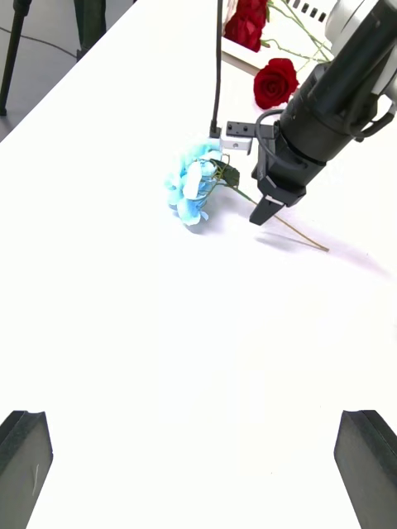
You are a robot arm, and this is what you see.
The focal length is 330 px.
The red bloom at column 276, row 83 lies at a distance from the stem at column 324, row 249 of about 35.9cm.
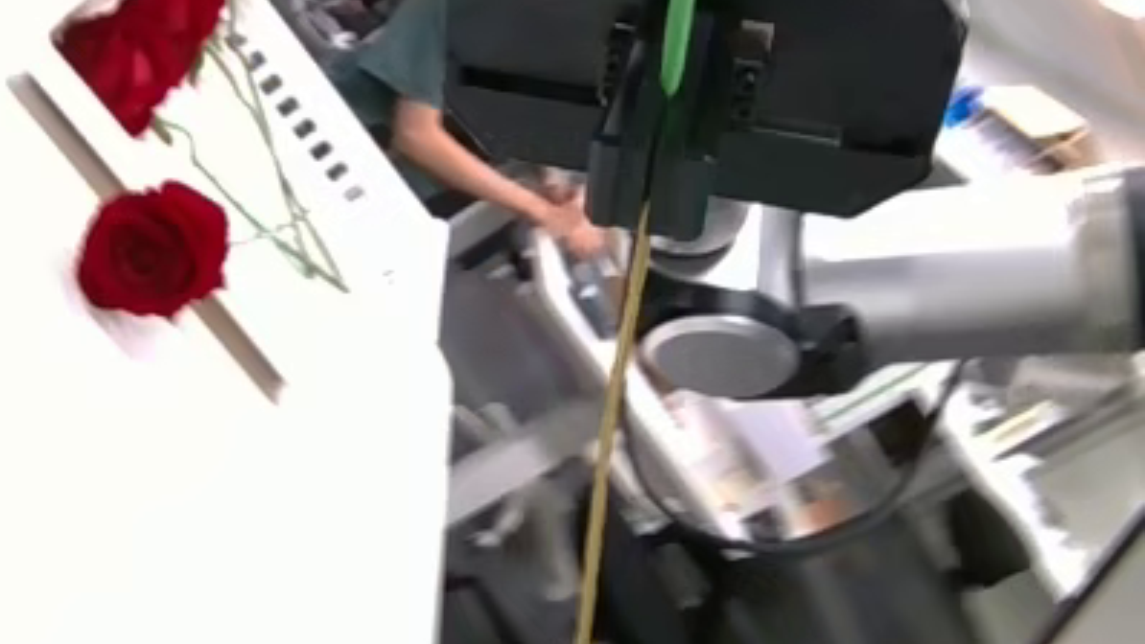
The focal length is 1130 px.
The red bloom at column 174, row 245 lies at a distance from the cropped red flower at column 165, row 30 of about 19.8cm.
